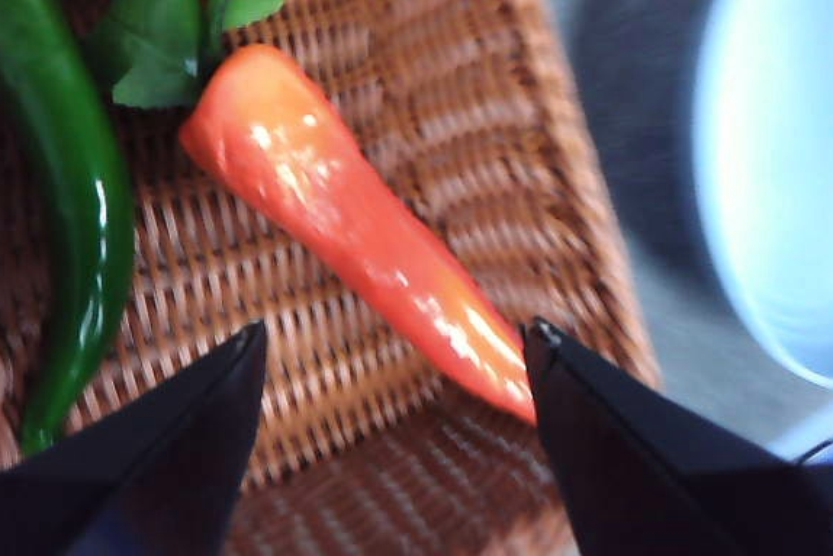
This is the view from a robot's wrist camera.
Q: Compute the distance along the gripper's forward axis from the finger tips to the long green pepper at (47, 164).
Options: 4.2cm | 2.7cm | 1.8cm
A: 4.2cm
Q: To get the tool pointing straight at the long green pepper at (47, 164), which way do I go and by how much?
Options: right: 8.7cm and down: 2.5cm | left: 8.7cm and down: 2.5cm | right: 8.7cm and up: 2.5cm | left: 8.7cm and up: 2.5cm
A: left: 8.7cm and up: 2.5cm
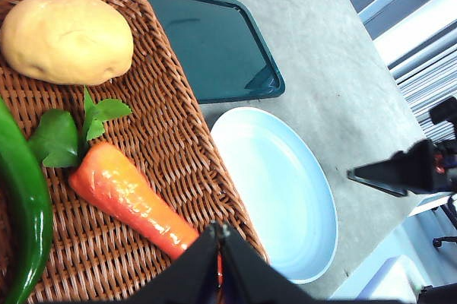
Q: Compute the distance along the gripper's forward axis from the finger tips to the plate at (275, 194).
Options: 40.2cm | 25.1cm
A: 25.1cm
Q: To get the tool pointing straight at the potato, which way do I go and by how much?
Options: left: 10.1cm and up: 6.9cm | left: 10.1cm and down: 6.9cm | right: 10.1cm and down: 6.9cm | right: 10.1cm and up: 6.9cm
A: left: 10.1cm and up: 6.9cm
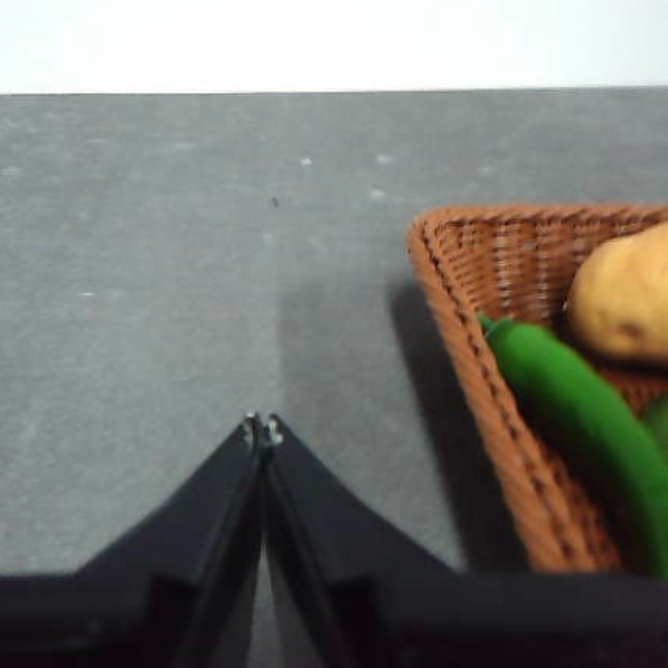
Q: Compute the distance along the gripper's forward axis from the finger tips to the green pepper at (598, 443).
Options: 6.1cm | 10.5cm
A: 10.5cm
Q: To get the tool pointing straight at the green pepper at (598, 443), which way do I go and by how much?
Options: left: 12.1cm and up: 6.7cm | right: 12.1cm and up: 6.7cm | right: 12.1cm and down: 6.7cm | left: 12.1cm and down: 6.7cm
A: right: 12.1cm and down: 6.7cm
